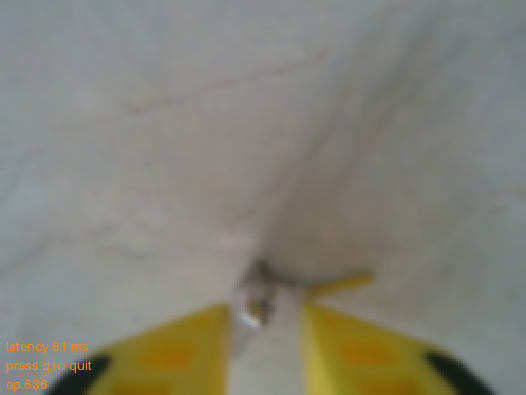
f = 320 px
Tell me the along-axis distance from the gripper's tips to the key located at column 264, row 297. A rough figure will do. 0.01 m
